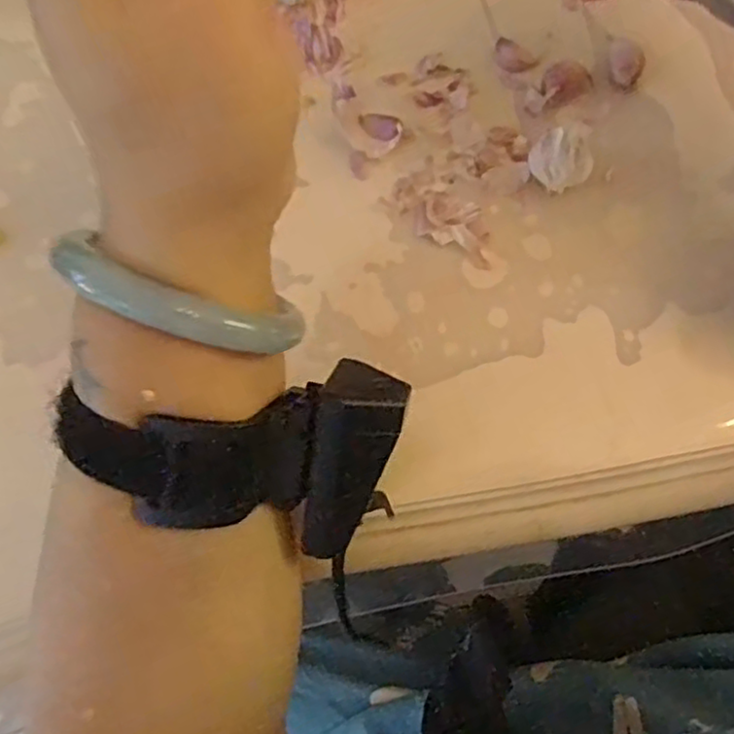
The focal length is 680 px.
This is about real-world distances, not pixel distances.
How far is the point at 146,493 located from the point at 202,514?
0.02 metres

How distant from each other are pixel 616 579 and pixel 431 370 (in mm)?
262

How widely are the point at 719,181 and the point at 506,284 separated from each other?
4.43 inches

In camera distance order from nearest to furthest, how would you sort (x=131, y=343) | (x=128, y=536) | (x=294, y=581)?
(x=131, y=343) → (x=128, y=536) → (x=294, y=581)

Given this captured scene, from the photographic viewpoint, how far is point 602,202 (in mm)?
307

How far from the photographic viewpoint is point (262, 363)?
22.2cm

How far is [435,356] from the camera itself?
30.1cm

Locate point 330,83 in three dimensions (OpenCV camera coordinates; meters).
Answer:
(-0.015, -0.137, 0.342)

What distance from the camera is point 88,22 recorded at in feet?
0.55

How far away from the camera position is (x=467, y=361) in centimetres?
29.8

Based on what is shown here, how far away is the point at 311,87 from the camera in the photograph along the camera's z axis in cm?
34.4

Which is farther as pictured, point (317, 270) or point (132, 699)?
point (317, 270)

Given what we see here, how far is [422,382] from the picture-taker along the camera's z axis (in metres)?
0.30

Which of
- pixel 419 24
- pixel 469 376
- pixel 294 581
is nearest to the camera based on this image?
pixel 294 581

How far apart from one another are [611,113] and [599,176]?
0.04m

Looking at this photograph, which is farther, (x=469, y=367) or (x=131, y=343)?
(x=469, y=367)

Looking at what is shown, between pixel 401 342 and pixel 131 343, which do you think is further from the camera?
pixel 401 342

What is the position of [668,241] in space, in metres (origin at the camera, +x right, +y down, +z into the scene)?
(0.140, -0.058, 0.297)

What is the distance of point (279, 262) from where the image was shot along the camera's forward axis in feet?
1.06

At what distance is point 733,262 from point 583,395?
0.09 meters

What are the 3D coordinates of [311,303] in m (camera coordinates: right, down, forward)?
(-0.023, -0.028, 0.318)

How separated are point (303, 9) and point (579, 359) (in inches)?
8.66

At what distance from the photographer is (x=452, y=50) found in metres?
0.34
